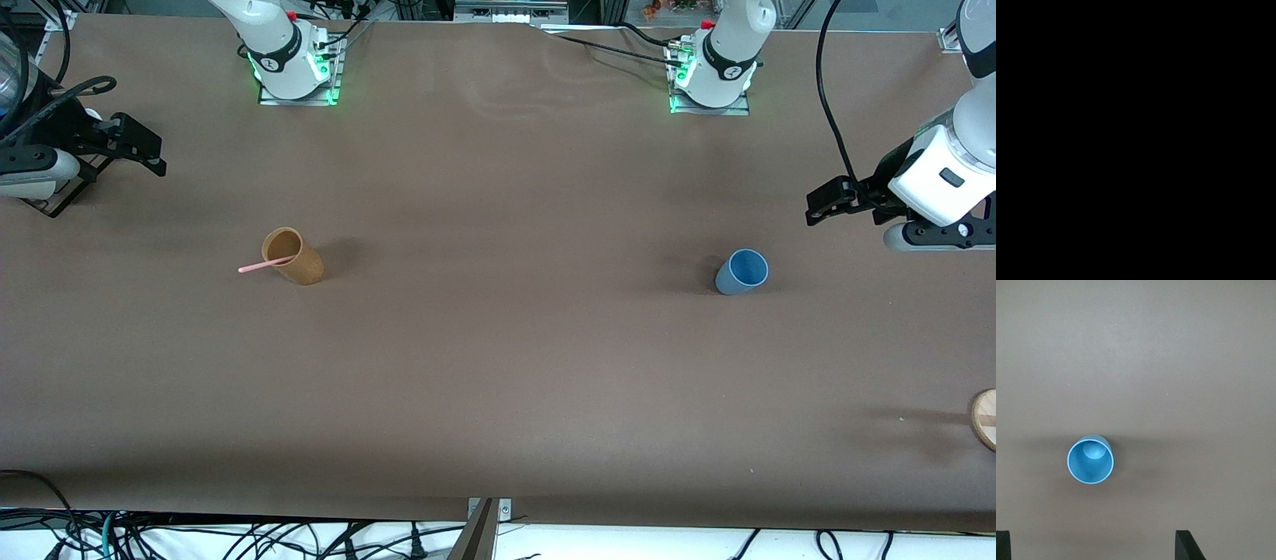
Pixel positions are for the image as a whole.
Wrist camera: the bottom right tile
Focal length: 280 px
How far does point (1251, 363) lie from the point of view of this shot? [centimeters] Looks like 55.8 cm.
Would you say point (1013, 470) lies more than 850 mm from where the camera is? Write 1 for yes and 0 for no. 0
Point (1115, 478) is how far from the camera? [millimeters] 578 mm from the camera.
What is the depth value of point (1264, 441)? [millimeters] Somewhere near 589 mm.
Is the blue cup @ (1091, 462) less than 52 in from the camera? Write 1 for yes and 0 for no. 1
